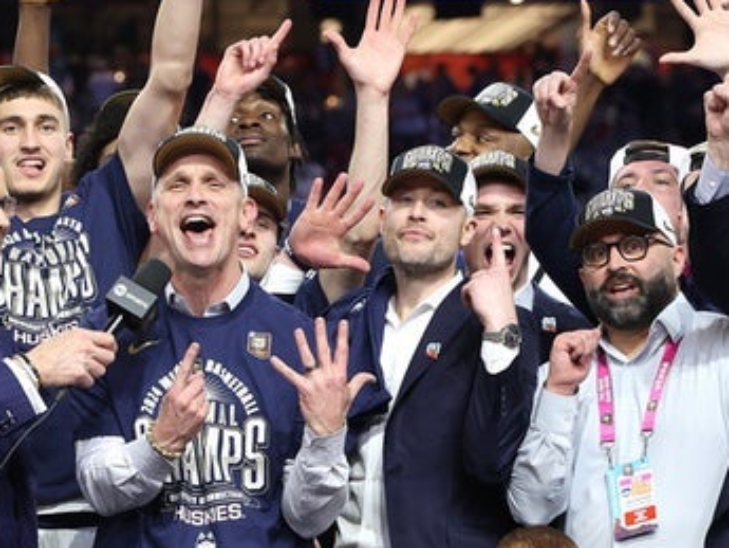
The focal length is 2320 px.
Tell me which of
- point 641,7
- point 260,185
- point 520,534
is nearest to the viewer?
point 520,534

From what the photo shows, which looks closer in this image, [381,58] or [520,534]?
[520,534]

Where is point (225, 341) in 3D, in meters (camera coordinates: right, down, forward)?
(-0.32, 0.16, 5.38)

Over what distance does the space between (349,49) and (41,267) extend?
1.29 m

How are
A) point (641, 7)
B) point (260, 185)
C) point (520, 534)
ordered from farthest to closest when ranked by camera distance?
point (641, 7)
point (260, 185)
point (520, 534)

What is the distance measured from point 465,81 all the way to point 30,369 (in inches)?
861

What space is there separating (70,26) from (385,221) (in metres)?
21.5

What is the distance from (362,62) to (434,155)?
0.75 metres

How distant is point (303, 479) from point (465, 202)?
0.98 meters

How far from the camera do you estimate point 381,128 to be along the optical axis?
6310 mm

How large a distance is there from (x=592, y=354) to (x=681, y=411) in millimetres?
268

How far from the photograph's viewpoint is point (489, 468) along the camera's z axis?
5451mm

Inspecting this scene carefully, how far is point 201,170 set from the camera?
5364 mm

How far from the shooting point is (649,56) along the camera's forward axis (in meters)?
26.8

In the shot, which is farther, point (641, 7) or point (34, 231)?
point (641, 7)

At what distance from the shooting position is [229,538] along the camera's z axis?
17.3ft

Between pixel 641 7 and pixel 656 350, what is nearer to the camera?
pixel 656 350

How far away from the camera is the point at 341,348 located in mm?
5179

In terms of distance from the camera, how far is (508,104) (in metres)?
6.94

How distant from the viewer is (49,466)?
18.6ft

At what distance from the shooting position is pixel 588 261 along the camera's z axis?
579 cm

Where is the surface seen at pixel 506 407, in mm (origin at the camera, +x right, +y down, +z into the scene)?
(327, 308, 5385)

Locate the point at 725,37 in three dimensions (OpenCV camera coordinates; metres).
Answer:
(0.91, -0.60, 5.91)
